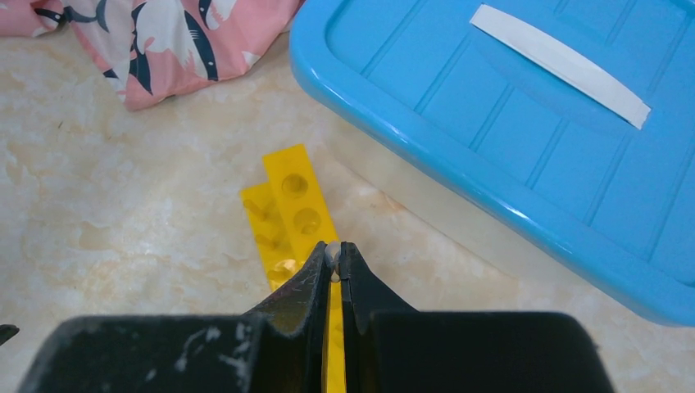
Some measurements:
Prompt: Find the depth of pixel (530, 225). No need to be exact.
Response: 21 cm

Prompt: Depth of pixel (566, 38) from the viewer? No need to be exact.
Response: 25 cm

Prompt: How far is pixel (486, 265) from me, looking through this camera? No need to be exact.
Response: 39 cm

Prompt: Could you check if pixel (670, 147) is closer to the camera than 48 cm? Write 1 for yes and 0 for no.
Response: 1

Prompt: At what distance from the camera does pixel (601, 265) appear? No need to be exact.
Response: 21 cm

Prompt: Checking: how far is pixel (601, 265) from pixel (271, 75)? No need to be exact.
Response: 37 cm

